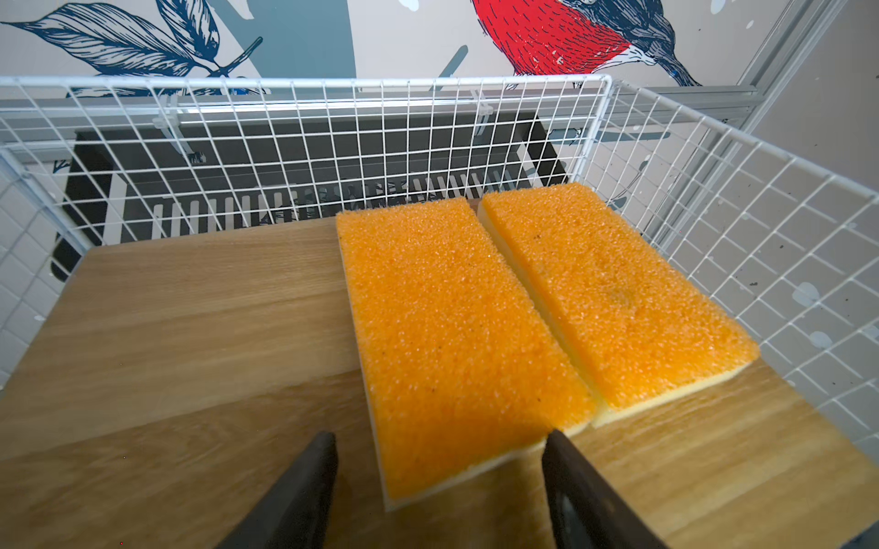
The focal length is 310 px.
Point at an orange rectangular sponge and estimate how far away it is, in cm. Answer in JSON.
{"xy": [471, 378], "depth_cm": 10.0}
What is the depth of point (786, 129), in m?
0.450
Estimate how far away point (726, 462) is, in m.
0.108
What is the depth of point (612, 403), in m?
0.102
